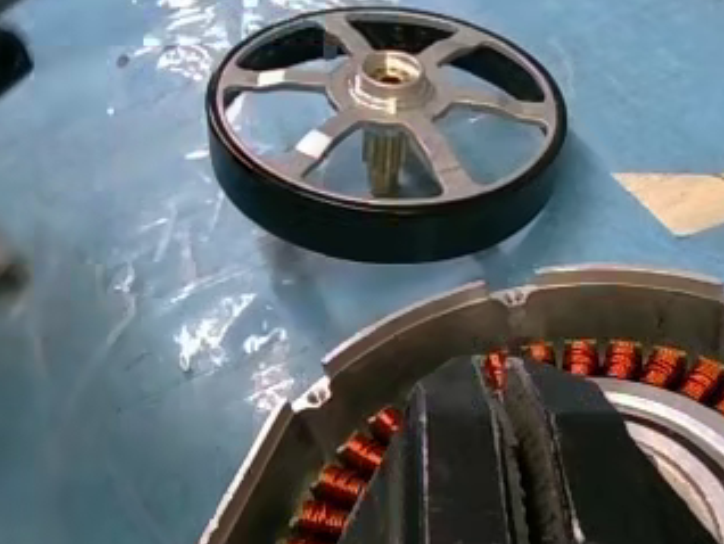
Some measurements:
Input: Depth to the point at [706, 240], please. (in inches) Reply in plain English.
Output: The camera is separated from the point at [706, 240] by 7.6 inches.
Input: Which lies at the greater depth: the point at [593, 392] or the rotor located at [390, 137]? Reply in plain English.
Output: Out of the point at [593, 392] and the rotor located at [390, 137], the one further from the camera is the rotor located at [390, 137].
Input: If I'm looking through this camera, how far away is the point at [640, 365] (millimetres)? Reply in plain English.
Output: In this image, the depth of the point at [640, 365] is roughly 132 millimetres.
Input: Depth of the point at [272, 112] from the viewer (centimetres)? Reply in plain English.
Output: The estimated depth of the point at [272, 112] from the camera is 23.5 centimetres.
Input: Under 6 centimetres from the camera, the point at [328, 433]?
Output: No
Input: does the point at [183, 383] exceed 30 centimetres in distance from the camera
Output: No
